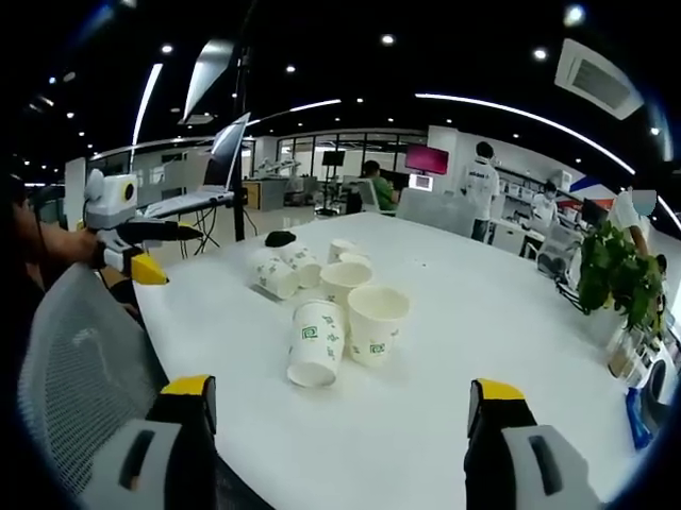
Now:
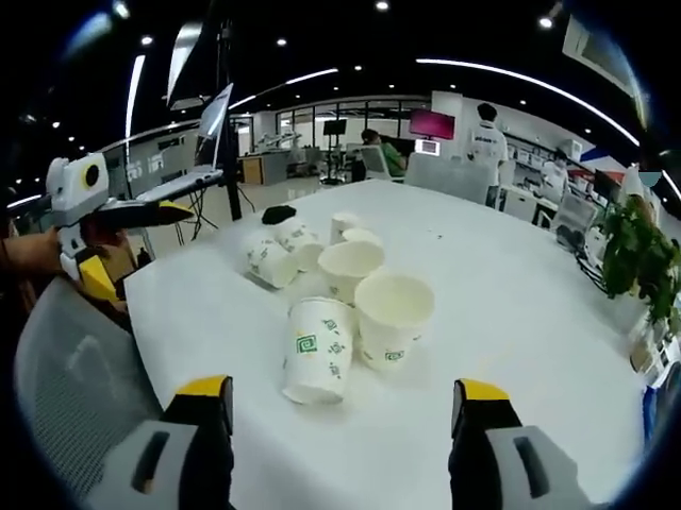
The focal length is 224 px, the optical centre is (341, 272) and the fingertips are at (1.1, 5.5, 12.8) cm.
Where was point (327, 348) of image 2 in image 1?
[325, 336]
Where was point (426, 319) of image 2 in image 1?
[402, 315]
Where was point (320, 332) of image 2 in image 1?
[321, 324]
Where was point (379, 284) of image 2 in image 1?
[367, 291]
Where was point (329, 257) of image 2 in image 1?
[328, 272]
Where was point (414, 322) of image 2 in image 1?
[393, 317]
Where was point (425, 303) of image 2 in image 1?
[402, 305]
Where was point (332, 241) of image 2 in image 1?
[329, 261]
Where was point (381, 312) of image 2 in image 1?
[368, 310]
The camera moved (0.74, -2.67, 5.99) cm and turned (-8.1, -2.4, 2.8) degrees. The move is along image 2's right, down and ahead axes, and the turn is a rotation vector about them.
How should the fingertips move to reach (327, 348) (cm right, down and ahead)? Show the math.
Same point in image 1: (325, 336)
Lens distortion: small
Without the rotation = (325, 336) rotated by (8.1, 2.4, -2.8) degrees = (337, 303)
Parallax in y = 303 − 348 = -45 px
Pixels from centre = 303 − 272 = 31 px
Depth = (focal length × move down − pixels from centre × move ahead) ÷ parallax = (224 × (-2.67) − 31 × 5.99) ÷ (-45) = (-598.08 − 185.69) ÷ (-45) = -783.77 ÷ (-45) = 17.4 cm
Right of the camera ≈ -1.2 cm
Down from the camera ≈ 6.1 cm
From the fingertips = (right, down, depth) − fingertips = (-1.2, 6.1, 17.4) − (1.1, 5.5, 12.8) = (-2.3, 0.6, 4.6) cm
Would closing now pinch that exact spot? no
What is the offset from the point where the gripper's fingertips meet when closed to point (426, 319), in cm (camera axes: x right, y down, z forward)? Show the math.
Same point in image 1: (402, 315)
Lens distortion: small
Without the rotation = (402, 315) rotated by (8.1, 2.4, -2.8) degrees = (412, 280)
Parallax in y = 280 − 319 = -39 px
Pixels from centre = 280 − 272 = 8 px
Depth = (focal length × move down − pixels from centre × move ahead) ÷ parallax = (224 × (-2.67) − 8 × 5.99) ÷ (-39) = (-598.08 − 47.92) ÷ (-39) = -646 ÷ (-39) = 16.6 cm
Right of the camera ≈ 6.7 cm
Down from the camera ≈ 3.7 cm
From the fingertips = (right, down, depth) − fingertips = (6.7, 3.7, 16.6) − (1.1, 5.5, 12.8) = (5.6, -1.8, 3.8) cm
Would closing now pinch that exact spot? no
